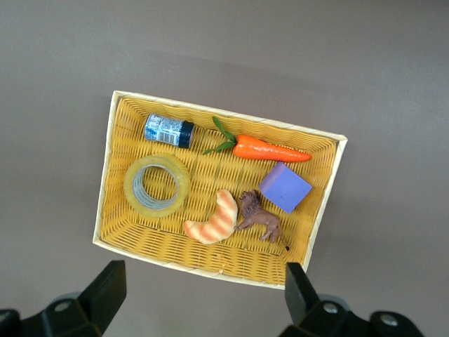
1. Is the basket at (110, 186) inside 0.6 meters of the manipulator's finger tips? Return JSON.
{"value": true}
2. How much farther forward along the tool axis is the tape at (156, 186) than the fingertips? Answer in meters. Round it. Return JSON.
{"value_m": 0.37}
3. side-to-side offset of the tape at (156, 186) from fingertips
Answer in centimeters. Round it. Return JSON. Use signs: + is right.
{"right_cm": -12}
